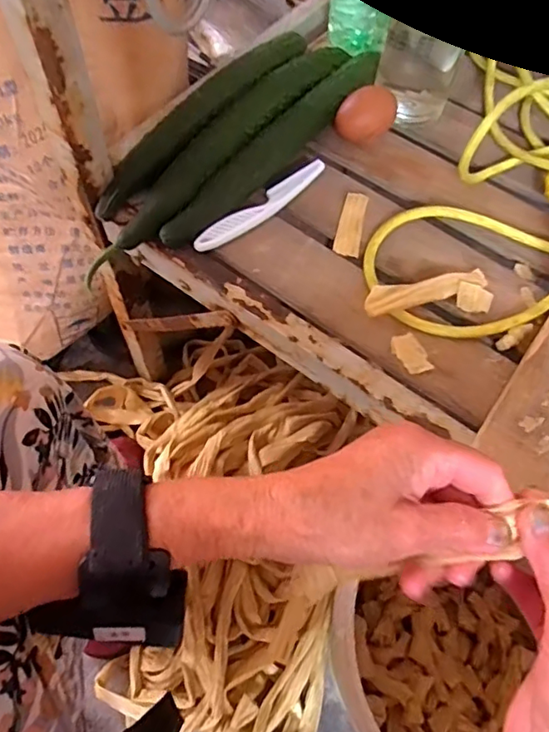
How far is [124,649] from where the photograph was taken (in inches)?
23.58

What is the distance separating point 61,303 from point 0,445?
0.434 metres

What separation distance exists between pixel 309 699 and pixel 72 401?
17.94 inches

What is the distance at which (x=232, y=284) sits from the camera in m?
0.427

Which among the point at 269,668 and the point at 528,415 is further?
the point at 269,668

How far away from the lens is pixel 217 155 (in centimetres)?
44.8

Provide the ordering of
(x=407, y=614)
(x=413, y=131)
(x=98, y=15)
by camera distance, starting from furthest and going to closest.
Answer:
(x=407, y=614), (x=413, y=131), (x=98, y=15)

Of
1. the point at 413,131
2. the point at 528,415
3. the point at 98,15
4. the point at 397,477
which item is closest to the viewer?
the point at 397,477

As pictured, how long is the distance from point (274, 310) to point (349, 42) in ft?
0.981

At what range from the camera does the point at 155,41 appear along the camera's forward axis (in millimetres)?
488

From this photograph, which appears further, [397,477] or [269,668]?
[269,668]

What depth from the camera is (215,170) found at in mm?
445

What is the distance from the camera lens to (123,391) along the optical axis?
2.403ft

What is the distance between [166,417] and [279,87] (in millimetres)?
405

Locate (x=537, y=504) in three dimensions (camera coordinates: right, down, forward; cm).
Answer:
(11.9, 6.2, 25.1)

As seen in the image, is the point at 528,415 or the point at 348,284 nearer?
the point at 528,415

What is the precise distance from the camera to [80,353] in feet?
2.605

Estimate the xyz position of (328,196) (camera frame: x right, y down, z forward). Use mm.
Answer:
(45, -141, 463)

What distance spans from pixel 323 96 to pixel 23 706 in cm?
48.0

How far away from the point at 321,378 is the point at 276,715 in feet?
1.315

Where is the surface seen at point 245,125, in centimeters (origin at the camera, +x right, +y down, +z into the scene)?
(-2.4, -20.0, 46.2)

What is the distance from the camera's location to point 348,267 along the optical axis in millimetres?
437

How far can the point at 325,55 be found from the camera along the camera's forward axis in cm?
51.5
